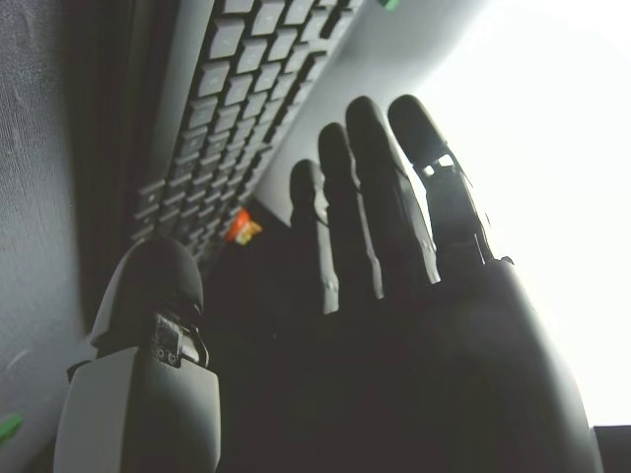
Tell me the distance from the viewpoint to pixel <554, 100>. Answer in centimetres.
35.2 cm.
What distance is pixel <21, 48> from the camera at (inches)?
3.5 in.
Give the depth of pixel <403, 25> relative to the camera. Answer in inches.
13.5 in.
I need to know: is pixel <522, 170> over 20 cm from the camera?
Yes.
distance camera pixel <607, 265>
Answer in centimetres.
44.0 cm.
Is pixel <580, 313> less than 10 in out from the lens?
No.
